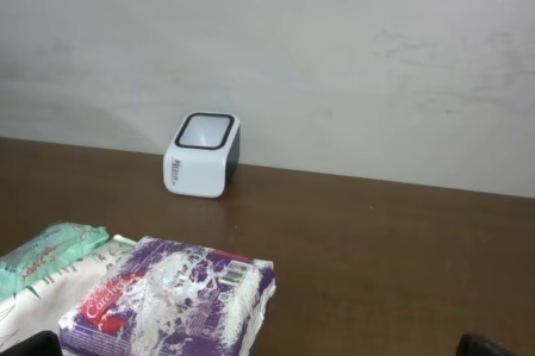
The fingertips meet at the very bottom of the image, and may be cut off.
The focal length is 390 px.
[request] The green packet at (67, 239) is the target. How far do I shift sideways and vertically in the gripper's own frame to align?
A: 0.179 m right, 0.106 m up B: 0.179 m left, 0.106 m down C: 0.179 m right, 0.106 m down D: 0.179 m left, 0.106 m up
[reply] B
